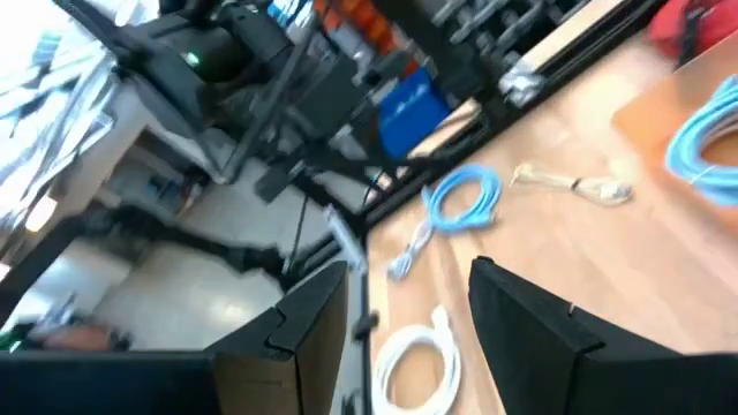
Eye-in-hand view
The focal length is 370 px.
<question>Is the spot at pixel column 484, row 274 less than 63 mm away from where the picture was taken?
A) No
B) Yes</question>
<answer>A</answer>
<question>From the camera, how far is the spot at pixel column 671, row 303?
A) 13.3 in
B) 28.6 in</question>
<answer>A</answer>
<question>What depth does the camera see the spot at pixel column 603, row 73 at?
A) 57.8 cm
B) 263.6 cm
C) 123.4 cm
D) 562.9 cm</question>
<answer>A</answer>
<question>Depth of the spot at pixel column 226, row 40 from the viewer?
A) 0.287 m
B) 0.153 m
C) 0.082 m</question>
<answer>A</answer>
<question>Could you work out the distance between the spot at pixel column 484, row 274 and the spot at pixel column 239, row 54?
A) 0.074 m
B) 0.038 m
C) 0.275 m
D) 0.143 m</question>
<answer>C</answer>
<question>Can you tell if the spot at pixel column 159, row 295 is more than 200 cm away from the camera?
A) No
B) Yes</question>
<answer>B</answer>
